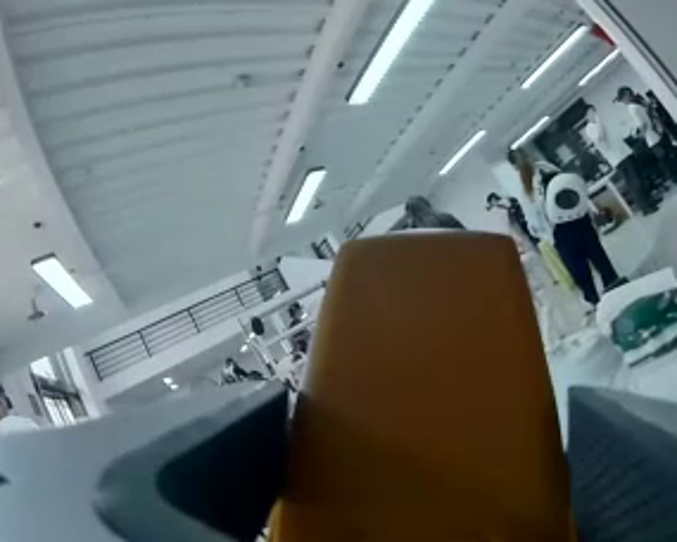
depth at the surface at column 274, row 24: 213 cm
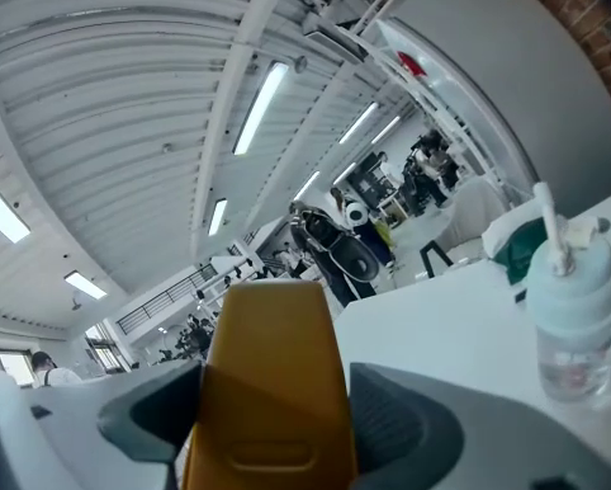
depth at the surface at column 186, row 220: 350 cm
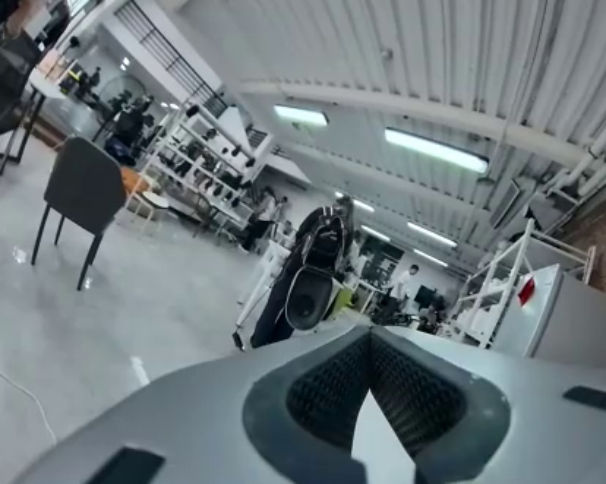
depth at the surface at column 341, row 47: 195 cm
